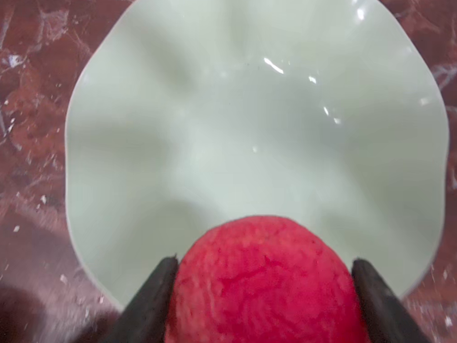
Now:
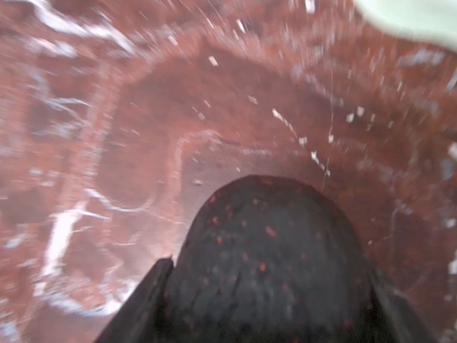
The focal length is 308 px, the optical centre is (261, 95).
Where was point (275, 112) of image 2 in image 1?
[61, 277]
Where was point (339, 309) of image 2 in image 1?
moved
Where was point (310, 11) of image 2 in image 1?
hidden
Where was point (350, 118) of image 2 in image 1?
hidden
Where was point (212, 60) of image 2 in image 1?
[15, 229]
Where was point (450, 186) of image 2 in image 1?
hidden
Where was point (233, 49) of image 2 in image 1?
[34, 220]
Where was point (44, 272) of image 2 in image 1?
out of view
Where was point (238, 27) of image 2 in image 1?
[40, 201]
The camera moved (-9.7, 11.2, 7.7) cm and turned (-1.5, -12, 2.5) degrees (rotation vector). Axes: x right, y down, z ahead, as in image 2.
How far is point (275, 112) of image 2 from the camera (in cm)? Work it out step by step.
Same point in image 1: (61, 277)
Lens distortion: small, but non-square pixels can throw off triangulation
Estimated depth ≈ 17.1 cm
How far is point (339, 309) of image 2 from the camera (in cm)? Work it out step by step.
Same point in image 1: it moved, so can't triangulate
Estimated depth ≈ 7.1 cm
